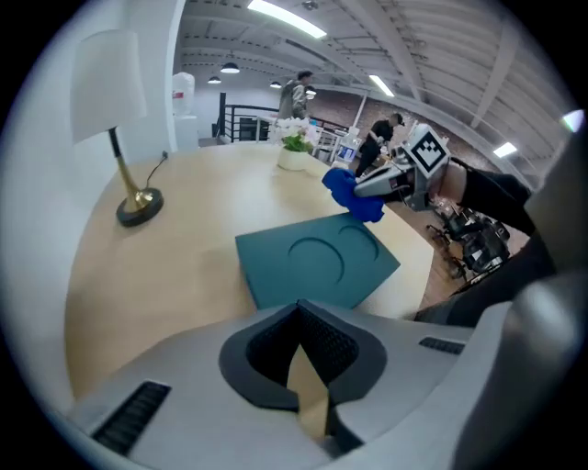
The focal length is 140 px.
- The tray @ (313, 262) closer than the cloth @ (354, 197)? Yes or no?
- yes
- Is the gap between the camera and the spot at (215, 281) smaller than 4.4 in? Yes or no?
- no
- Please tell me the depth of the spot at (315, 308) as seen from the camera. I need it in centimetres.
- 9.0 cm
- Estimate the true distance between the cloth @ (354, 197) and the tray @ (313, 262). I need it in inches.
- 6.9 in
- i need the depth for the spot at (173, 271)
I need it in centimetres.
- 18.3 cm
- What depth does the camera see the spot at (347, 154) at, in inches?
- 16.7 in
